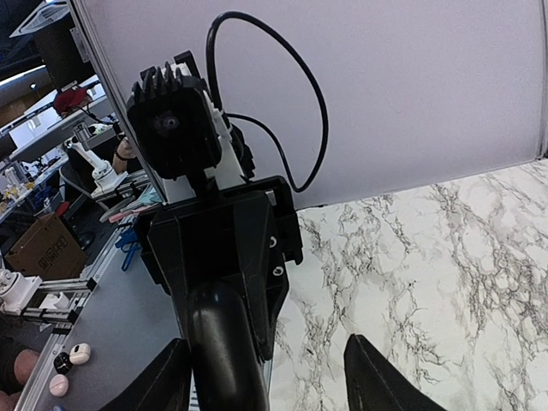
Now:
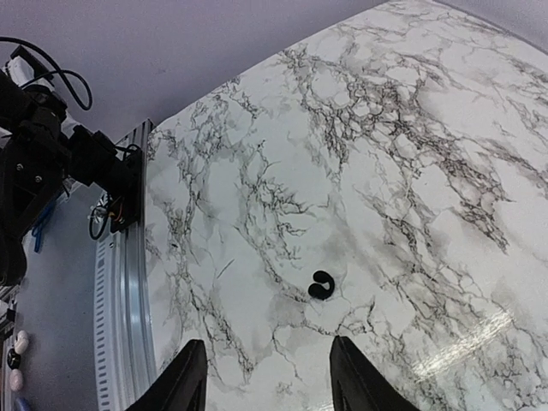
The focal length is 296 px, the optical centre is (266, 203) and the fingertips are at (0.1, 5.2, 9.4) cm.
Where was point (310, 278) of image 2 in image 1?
out of view
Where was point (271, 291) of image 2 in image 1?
out of view
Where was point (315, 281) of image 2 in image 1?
out of view
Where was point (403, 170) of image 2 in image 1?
[523, 351]
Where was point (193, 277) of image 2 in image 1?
[326, 390]
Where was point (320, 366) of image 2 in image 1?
out of view
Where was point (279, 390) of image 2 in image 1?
out of view
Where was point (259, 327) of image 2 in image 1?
out of view
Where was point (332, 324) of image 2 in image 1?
out of view
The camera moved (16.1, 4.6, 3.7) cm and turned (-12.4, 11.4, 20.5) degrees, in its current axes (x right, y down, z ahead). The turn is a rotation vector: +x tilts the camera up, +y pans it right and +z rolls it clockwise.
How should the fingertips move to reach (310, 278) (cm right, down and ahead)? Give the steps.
Match in image 1: out of view, so can't triangulate
Depth ≈ 28.0 cm
Right of the camera ≈ 4.3 cm
Down from the camera ≈ 7.2 cm
Offset = (right, down, depth) − fingertips = (4.3, 7.2, 28.0) − (0.1, 5.2, 9.4) = (4.2, 2.0, 18.6) cm
Would the fingertips close on that exact spot? no
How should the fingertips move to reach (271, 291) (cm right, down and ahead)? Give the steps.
Match in image 1: out of view, so can't triangulate
Depth ≈ 29.1 cm
Right of the camera ≈ 0.4 cm
Down from the camera ≈ 8.9 cm
Offset = (right, down, depth) − fingertips = (0.4, 8.9, 29.1) − (0.1, 5.2, 9.4) = (0.3, 3.7, 19.7) cm
Would the fingertips close on that exact spot? no
